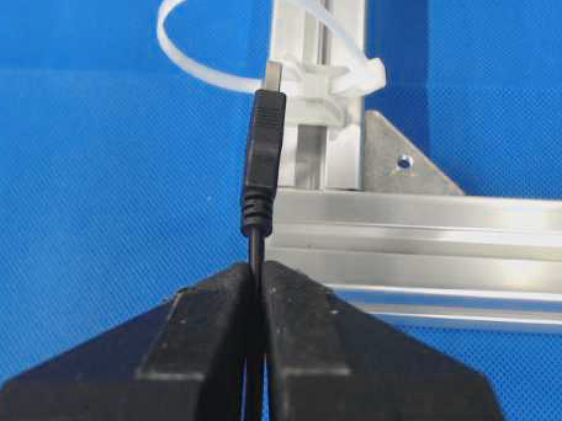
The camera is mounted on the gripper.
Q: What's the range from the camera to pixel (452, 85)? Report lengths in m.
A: 0.272 m
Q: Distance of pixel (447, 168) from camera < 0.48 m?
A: yes
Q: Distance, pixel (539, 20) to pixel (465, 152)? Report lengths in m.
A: 0.060 m
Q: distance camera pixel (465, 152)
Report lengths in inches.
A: 10.3 in
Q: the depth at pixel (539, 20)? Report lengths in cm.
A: 28.3 cm
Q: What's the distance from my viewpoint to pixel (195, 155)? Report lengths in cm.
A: 26.3 cm
